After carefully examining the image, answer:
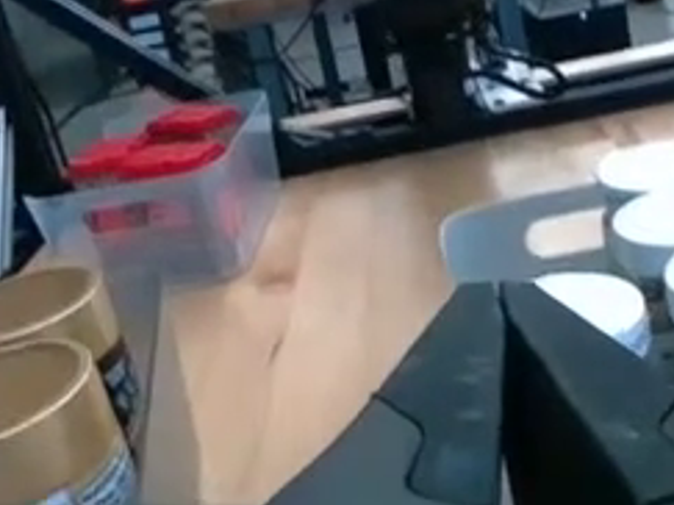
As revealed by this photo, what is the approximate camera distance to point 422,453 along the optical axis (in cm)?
6.6

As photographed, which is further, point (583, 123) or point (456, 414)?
point (583, 123)

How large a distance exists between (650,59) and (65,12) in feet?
1.694

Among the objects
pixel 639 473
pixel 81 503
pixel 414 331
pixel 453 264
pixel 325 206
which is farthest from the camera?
pixel 325 206

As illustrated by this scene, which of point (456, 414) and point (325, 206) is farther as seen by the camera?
point (325, 206)

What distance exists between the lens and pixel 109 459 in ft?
0.941

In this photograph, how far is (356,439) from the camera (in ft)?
0.225

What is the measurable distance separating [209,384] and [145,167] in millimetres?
178

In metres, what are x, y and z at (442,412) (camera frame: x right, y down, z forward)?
(0.008, 0.013, 0.072)

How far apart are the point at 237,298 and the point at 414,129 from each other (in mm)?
259

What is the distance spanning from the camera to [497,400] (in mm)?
75

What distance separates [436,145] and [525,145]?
0.082 meters

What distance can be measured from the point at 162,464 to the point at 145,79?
1.685ft

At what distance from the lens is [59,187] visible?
821mm

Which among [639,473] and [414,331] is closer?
[639,473]

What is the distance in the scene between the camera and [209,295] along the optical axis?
593mm

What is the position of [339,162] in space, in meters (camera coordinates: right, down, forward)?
(0.003, -0.078, 0.774)

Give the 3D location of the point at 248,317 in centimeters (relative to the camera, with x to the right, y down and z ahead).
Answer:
(-5.2, 3.8, 55.1)

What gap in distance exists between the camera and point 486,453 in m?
0.066

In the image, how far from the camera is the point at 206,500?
40.2 centimetres

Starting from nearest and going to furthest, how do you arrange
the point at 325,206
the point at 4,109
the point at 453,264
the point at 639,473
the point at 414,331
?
the point at 639,473, the point at 453,264, the point at 414,331, the point at 325,206, the point at 4,109

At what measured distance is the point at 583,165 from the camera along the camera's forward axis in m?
0.647

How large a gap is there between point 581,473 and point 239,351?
453mm
